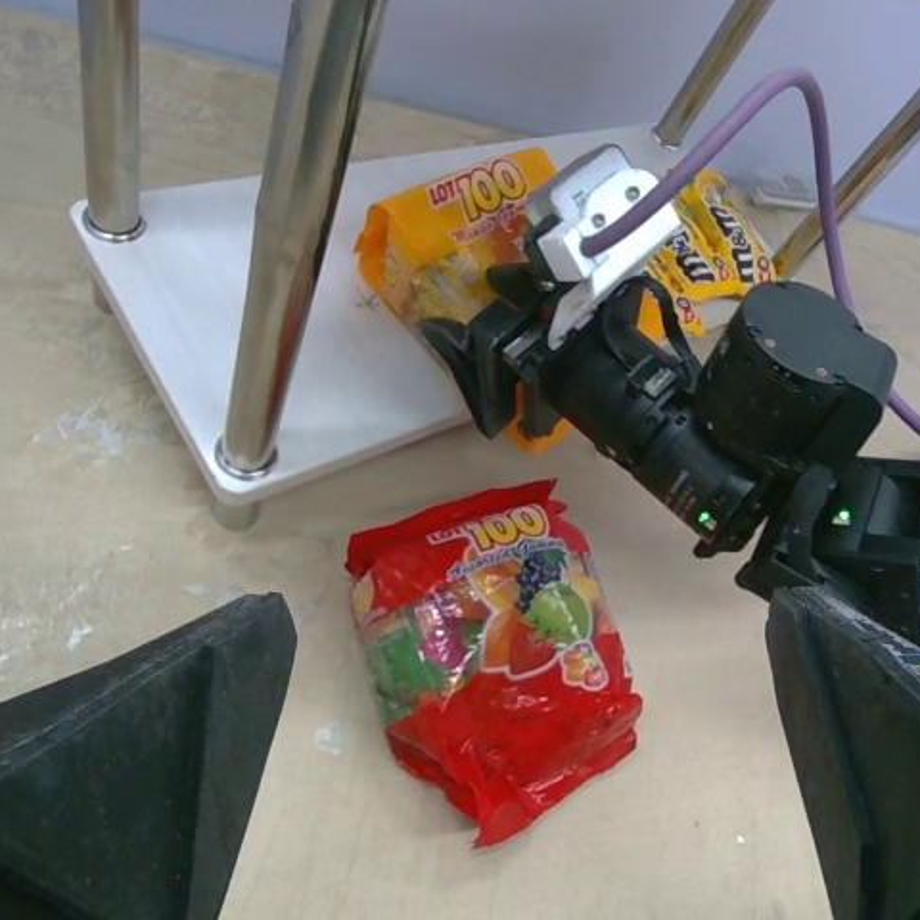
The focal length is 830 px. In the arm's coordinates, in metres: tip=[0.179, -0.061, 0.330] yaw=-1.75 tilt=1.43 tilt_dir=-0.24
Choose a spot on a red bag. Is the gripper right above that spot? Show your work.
Red bag: at (510, 704)
Spot straight below the gripper: (291, 857)
Gap right in the image ≈ 0.094 m
Gap up in the image ≈ 0.073 m
Image right, in the arm's axes = (cos(yaw), sin(yaw)) = (cos(-1.75), sin(-1.75)) = (-0.178, -0.984)
Image up, in the arm's axes = (-sin(yaw), cos(yaw)) = (0.984, -0.178)
Move = gap right × image right + gap up × image up = 0.094 × (-0.178, -0.984) + 0.073 × (0.984, -0.178) = (0.055, -0.105) m
New position = tip + move = (0.179, -0.061) + (0.055, -0.105) = (0.234, -0.166) m
Distance to move = √(0.055² + (-0.105)²) = 0.119 m
Lined up (within 0.02 m)? 0.119 ≥ 0.02, so no
